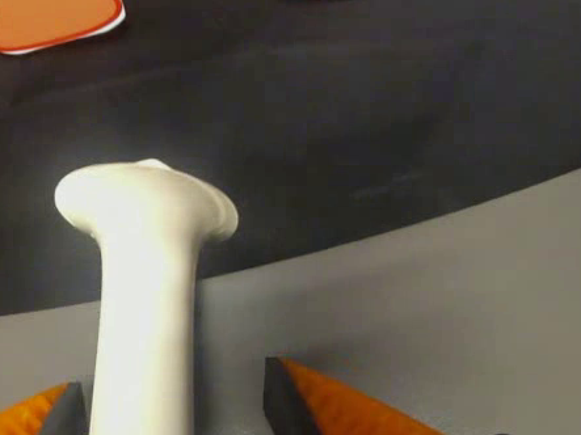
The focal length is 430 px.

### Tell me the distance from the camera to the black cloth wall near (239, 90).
approximately 0.492 m

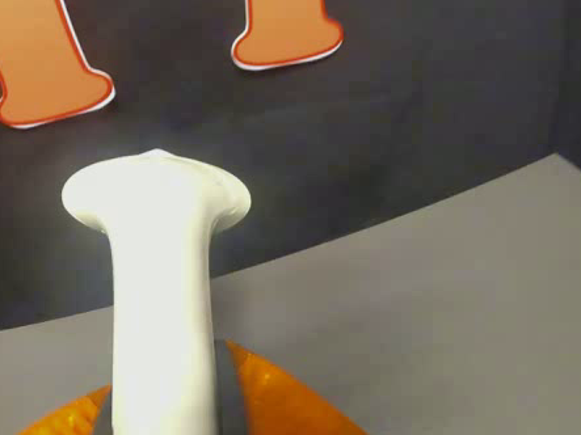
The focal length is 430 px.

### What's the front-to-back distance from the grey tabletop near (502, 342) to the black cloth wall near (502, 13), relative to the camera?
approximately 0.359 m

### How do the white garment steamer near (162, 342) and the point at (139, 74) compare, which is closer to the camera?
the white garment steamer near (162, 342)

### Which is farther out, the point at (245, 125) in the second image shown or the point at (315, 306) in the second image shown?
the point at (245, 125) in the second image shown

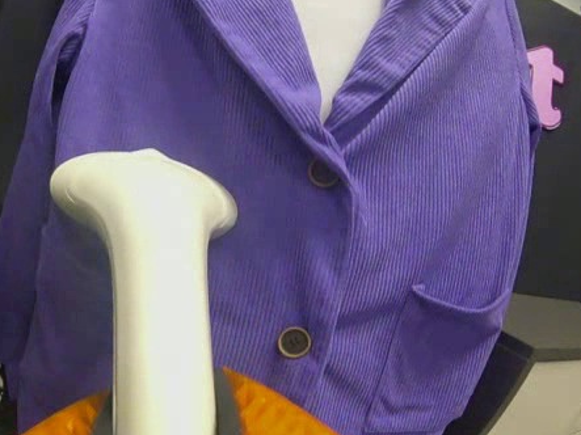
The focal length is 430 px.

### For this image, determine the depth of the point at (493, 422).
approximately 0.372 m

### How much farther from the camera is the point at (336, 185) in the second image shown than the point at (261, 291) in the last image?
0.446 m

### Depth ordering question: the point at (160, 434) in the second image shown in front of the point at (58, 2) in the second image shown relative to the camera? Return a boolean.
true

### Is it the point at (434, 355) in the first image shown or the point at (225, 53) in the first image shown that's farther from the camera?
the point at (225, 53) in the first image shown

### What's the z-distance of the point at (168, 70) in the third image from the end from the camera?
approximately 0.440 m

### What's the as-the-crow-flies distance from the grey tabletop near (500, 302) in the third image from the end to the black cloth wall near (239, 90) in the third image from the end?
approximately 0.405 m

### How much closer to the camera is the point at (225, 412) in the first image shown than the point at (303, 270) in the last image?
0.122 m

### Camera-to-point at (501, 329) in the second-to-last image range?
approximately 0.238 m

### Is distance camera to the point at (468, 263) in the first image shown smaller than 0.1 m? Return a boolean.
false

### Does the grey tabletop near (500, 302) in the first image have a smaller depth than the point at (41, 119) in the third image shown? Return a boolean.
true

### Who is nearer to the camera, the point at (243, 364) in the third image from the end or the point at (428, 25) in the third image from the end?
the point at (243, 364) in the third image from the end

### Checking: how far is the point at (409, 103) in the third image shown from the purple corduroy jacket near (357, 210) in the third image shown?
approximately 0.103 m

